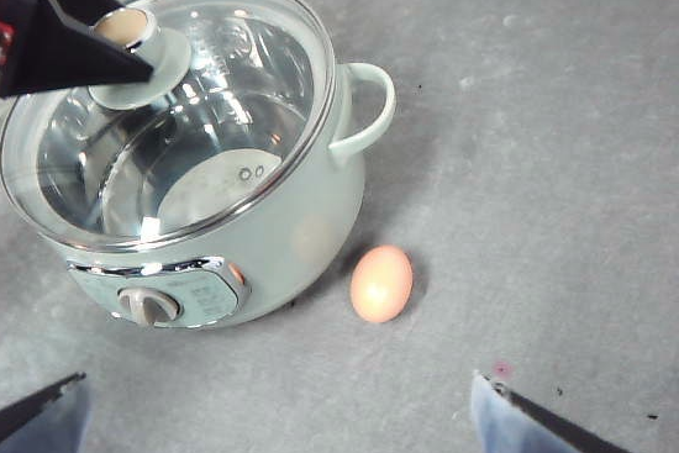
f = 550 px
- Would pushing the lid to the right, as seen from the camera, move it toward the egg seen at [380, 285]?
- Yes.
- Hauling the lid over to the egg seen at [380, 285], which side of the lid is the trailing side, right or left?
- Left.
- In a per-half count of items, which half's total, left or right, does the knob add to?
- Left.
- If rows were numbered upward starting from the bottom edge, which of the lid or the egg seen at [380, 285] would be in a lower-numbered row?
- The egg.
